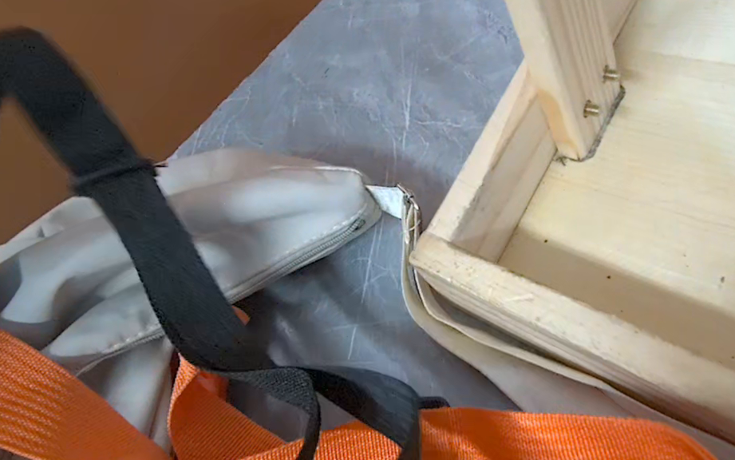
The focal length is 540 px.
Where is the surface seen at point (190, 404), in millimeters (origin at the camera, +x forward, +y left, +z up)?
(273, 82, -78)

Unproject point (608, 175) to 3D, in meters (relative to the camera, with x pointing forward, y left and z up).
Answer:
(0.259, -0.124, 0.026)

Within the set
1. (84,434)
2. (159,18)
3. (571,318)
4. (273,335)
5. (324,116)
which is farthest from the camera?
(159,18)

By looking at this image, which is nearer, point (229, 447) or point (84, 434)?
point (84, 434)

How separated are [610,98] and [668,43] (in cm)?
4.9

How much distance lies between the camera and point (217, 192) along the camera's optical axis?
0.957ft

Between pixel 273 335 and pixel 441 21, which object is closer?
pixel 273 335

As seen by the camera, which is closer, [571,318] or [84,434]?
[571,318]

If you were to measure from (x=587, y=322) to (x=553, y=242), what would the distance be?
79 mm

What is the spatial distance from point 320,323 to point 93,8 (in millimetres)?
307

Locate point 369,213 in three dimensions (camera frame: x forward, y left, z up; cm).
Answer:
(29.9, -0.3, 0.8)

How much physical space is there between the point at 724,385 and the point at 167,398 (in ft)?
0.815

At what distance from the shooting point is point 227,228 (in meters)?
0.288

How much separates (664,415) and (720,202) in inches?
4.07

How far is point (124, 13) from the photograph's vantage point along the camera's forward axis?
47.1 cm

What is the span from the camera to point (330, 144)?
1.292ft

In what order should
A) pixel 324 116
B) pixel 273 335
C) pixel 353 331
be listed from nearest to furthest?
pixel 353 331
pixel 273 335
pixel 324 116

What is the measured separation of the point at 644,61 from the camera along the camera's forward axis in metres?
0.277

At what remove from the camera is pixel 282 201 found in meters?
0.287

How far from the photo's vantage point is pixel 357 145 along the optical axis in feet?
1.245

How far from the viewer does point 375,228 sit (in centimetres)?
33.2

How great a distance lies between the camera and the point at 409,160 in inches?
13.72

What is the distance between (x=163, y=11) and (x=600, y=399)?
44.6 cm
